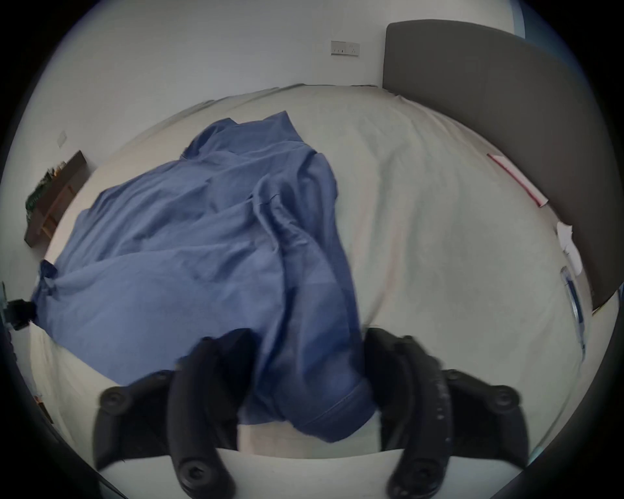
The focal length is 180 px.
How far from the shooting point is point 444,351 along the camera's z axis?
0.091 m

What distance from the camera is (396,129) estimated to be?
0.985 feet

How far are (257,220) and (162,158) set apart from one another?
0.351m

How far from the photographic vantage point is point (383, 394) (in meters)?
0.069

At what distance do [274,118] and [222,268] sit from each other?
0.276 meters

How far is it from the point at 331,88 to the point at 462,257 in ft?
3.152

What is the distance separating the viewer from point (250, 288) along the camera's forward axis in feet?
0.417

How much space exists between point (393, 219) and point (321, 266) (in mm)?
81

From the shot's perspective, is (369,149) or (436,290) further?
(369,149)

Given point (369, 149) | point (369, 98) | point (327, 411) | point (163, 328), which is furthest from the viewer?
point (369, 98)

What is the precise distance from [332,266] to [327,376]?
7.6cm

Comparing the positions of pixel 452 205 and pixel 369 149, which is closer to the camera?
pixel 452 205

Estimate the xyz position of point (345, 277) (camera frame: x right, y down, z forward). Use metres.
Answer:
(0.023, 0.019, 0.126)

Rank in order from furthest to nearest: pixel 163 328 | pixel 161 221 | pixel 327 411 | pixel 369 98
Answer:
pixel 369 98
pixel 161 221
pixel 163 328
pixel 327 411

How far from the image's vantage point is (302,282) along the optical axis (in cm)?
13.0

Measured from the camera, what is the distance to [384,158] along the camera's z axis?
8.64 inches

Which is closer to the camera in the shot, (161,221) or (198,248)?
(198,248)

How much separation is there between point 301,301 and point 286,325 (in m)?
0.019

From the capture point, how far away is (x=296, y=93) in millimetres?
570

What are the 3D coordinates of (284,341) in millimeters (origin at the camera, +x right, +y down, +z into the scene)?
(-18, 58, 108)

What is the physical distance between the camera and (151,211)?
17.7 centimetres

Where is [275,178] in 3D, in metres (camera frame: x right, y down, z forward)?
(-0.038, -0.075, 0.181)

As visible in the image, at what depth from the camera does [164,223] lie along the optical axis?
0.168 m
